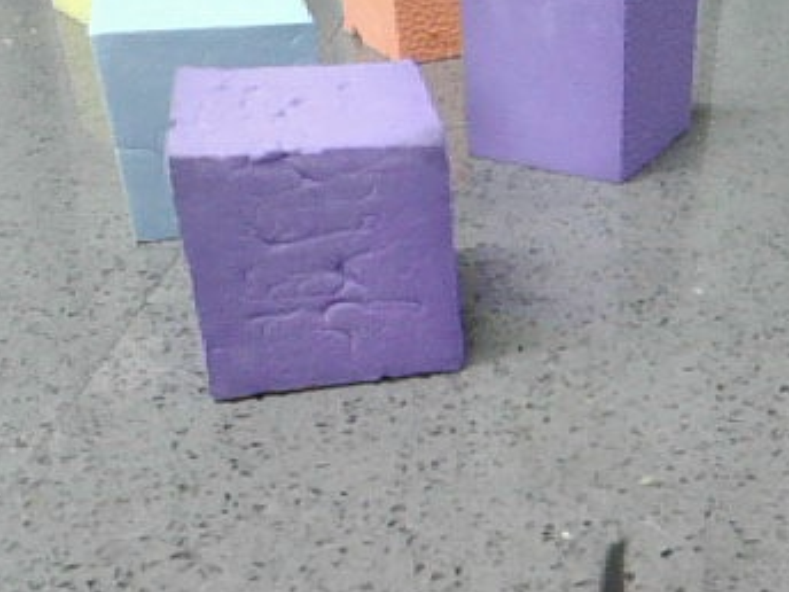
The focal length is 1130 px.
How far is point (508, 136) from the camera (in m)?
0.382
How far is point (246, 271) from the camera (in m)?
0.248
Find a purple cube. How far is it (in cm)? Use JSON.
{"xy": [310, 184], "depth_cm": 24.1}
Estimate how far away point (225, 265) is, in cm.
24.6
